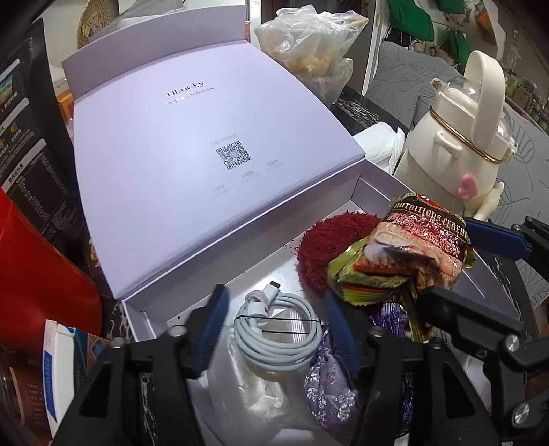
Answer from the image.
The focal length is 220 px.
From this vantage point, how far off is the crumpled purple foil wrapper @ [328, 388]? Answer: Its depth is about 83 mm.
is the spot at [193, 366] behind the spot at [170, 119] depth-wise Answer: nope
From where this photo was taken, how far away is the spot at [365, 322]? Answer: Looks like 78 mm.
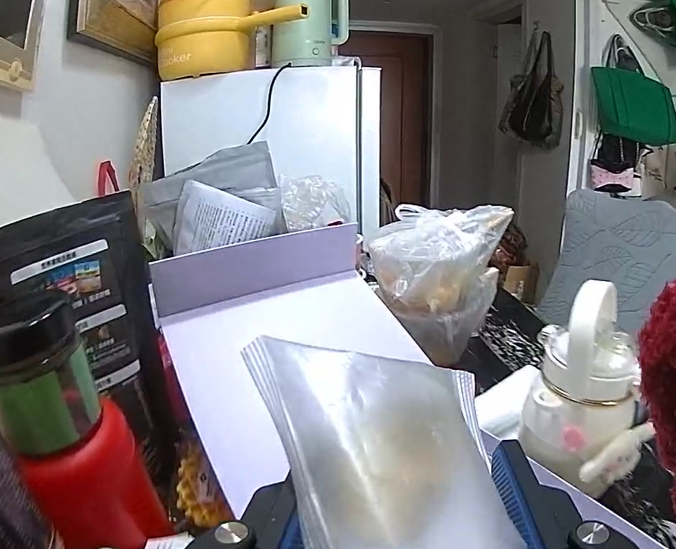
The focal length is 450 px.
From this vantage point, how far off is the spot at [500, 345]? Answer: Its depth is about 618 mm.
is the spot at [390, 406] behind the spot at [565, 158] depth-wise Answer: nope
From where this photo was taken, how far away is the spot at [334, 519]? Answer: Looks like 76 mm.
